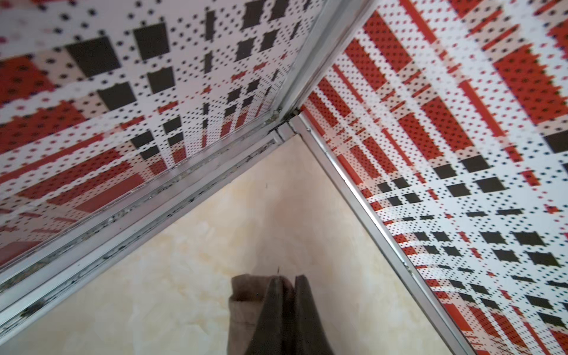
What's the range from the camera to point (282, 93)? about 33.8 centimeters
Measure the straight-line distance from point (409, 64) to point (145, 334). about 39.9 centimeters
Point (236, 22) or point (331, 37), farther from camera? point (331, 37)
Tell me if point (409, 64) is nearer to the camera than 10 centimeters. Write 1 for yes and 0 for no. 0
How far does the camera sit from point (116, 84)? about 12.9 centimeters
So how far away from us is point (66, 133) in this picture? about 13.4 centimeters
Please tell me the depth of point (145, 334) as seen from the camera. about 20.9 centimeters
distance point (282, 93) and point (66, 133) about 26.9 centimeters
